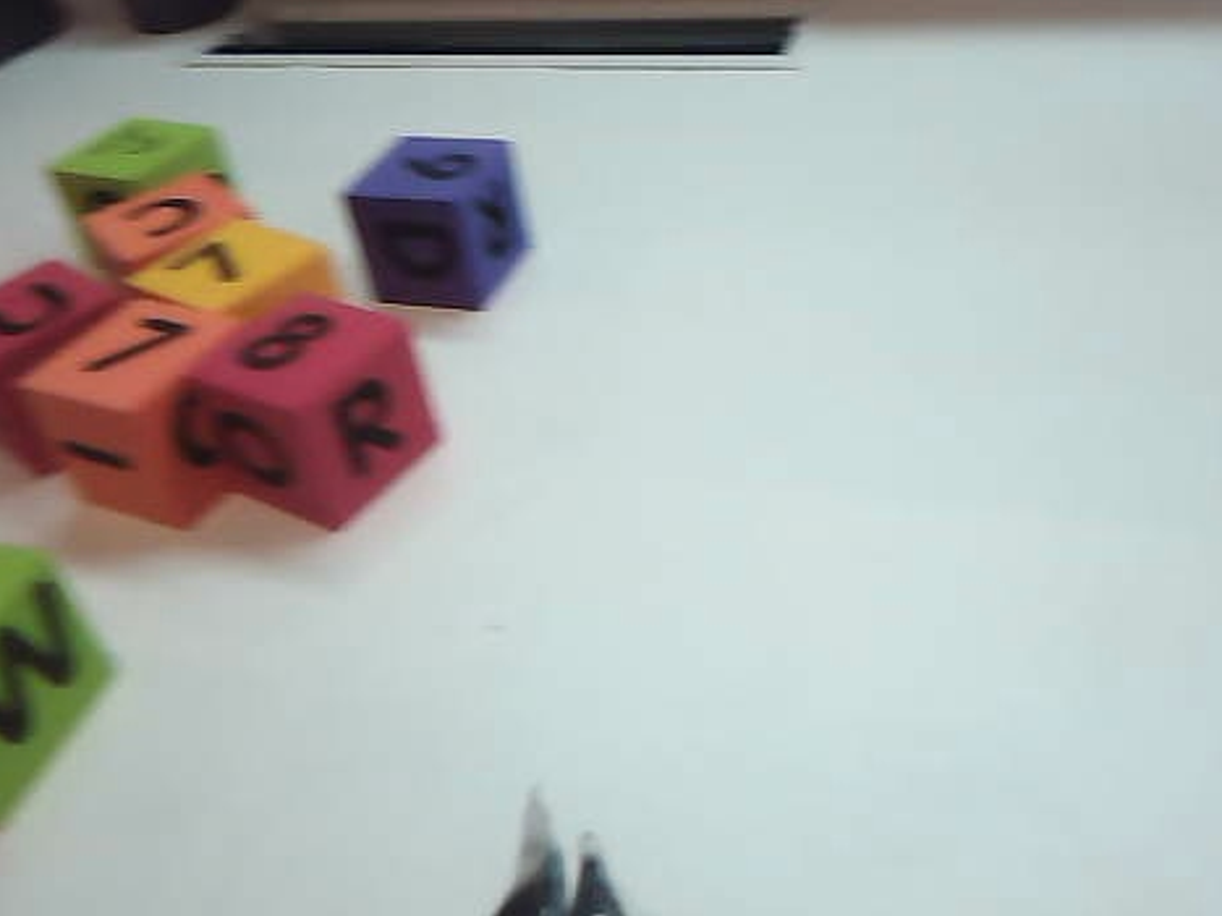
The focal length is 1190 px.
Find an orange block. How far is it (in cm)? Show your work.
Position in the image: (100, 396)
Endpoints: (114, 507), (131, 301)
Size in pixels = √((131 - 114)² + (507 - 301)²) = 207 px
True size ≈ 6.9 cm
Distance = focal length · true size / size in pixels = 1190 · 6.9 / 207 = 39.7 cm
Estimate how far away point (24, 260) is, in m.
0.551
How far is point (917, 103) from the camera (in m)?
0.568
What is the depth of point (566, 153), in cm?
57.3
